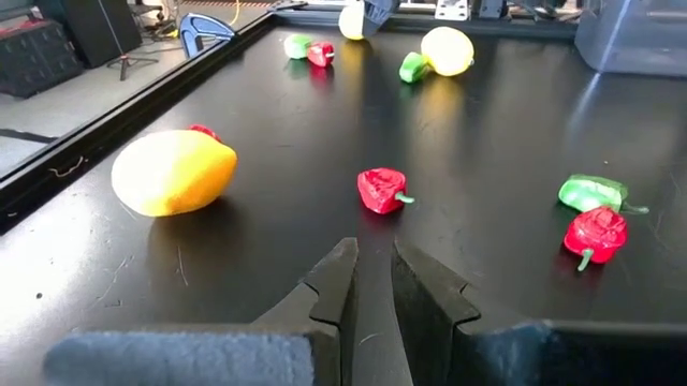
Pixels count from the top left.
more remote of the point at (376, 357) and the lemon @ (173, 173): The lemon @ (173, 173).
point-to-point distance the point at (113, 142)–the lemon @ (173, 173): 16.3cm.
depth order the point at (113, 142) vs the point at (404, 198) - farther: The point at (113, 142).
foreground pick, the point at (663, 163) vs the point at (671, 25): The point at (663, 163).
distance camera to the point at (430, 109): 36.0cm.
